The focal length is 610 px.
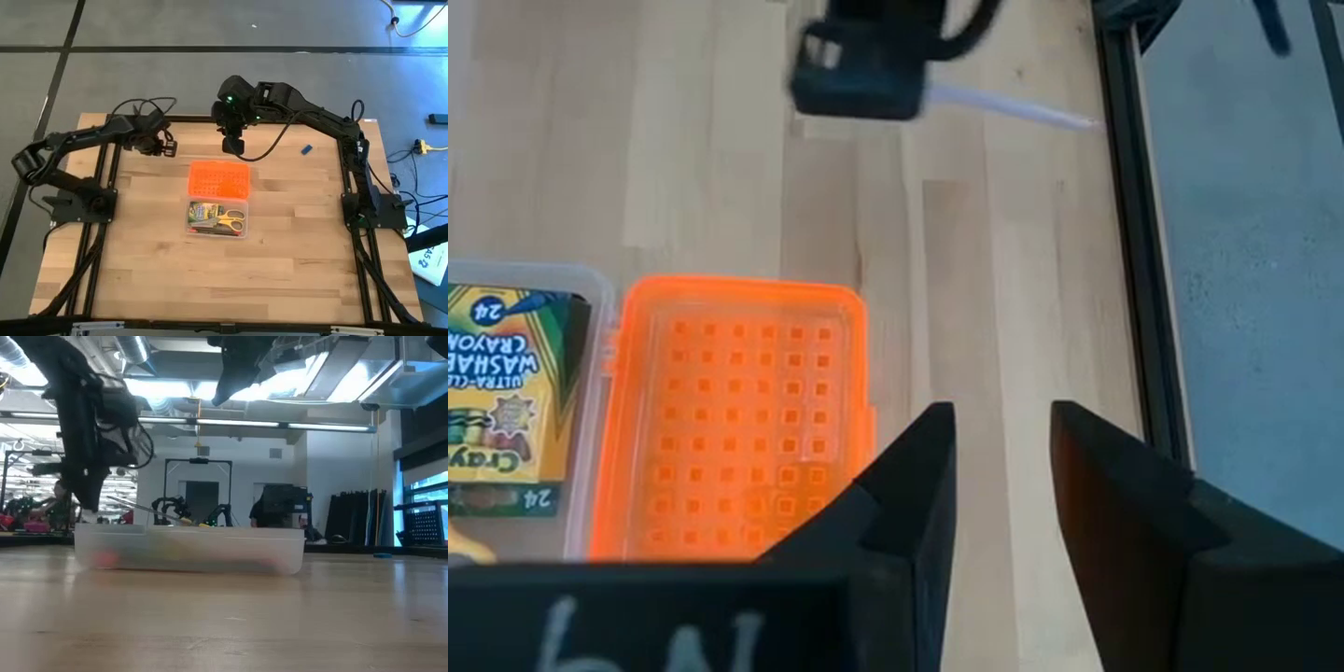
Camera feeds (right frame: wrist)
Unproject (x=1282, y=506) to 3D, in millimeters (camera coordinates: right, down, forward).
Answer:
(860, 381, 1277)

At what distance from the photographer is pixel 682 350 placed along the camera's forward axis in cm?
36.3

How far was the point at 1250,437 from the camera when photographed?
130.1 centimetres

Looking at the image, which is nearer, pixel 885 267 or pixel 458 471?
pixel 458 471

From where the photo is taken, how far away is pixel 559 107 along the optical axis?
1.286ft

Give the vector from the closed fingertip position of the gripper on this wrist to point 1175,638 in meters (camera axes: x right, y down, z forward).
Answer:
(0.010, 0.012, -0.049)

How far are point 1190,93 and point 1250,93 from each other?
195 mm

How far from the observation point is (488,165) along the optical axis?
377mm

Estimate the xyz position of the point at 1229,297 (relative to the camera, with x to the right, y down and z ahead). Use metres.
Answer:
(0.792, -0.091, 1.373)

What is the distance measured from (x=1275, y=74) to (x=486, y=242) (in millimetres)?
1876

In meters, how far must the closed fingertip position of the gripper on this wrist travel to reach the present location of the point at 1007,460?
0.283

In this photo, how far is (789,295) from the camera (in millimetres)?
364

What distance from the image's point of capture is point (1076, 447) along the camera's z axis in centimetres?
8.7

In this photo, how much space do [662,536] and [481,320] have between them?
14.4cm

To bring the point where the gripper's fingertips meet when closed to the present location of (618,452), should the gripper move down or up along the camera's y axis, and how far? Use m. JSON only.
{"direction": "down", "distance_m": 0.044}

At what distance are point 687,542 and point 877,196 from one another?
24.0cm

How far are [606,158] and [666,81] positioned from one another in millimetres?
67

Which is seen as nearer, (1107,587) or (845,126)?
(1107,587)

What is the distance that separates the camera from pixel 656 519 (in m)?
0.339

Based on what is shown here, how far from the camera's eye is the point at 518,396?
31.0 cm

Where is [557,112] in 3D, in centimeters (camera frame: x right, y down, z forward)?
(-21.1, -14.0, 39.1)

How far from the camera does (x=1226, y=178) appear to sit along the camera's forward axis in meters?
1.454

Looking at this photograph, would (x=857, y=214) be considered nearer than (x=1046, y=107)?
Yes

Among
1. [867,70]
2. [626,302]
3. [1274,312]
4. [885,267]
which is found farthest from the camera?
[1274,312]

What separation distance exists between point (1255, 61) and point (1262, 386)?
0.902 metres

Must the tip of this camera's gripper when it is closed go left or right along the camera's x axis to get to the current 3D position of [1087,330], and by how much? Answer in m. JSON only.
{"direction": "right", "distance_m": 0.114}

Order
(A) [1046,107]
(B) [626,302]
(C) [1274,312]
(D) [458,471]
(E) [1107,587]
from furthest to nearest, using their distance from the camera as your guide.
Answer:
(C) [1274,312]
(A) [1046,107]
(B) [626,302]
(D) [458,471]
(E) [1107,587]
